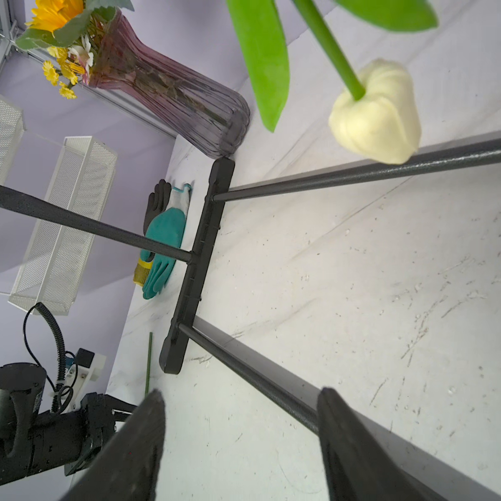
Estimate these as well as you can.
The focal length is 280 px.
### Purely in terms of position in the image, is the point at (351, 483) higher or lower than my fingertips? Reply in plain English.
The point at (351, 483) is lower in the image.

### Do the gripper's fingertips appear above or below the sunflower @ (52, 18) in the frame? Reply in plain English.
In the frame, the gripper's fingertips are below the sunflower @ (52, 18).

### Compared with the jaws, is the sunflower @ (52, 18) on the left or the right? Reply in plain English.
The sunflower @ (52, 18) is positioned to the gripper's left.

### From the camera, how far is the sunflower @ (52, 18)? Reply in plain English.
The sunflower @ (52, 18) sits 28.4 cm from the camera.

